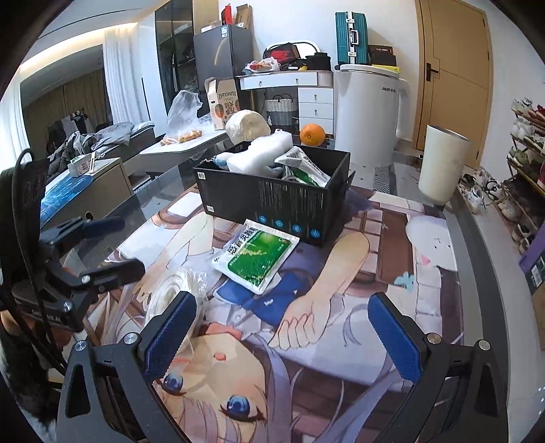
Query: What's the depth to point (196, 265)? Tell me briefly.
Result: Depth: 21.8 centimeters.
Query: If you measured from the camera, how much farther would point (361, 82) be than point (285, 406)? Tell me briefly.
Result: 19.1 centimeters farther.
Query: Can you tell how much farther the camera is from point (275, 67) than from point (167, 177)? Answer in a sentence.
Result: Point (275, 67) is 116.6 centimeters farther back.
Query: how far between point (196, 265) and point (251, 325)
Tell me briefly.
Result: Roughly 9.8 centimeters in a straight line.
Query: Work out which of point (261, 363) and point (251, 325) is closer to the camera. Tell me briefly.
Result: Should be point (261, 363).
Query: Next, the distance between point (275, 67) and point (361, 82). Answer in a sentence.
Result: It's about 192.0 centimeters.
